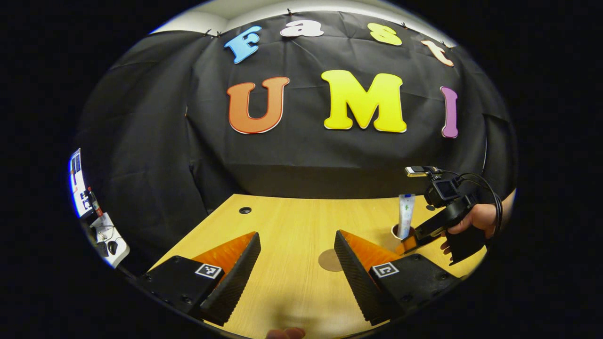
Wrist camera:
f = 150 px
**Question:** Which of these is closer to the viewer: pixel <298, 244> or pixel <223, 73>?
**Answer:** pixel <298, 244>

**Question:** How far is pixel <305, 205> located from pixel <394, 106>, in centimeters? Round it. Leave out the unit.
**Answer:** 59

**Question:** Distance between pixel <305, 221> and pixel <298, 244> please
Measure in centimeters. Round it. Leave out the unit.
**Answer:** 11

